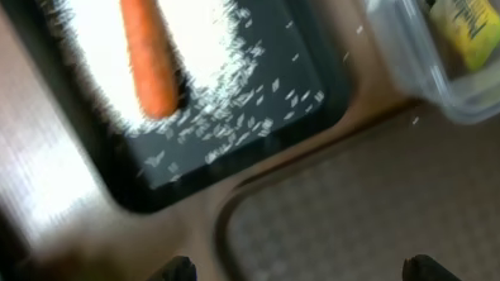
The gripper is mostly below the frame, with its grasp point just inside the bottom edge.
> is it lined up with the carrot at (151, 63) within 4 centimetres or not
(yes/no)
No
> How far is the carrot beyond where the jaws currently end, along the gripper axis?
21.2 centimetres
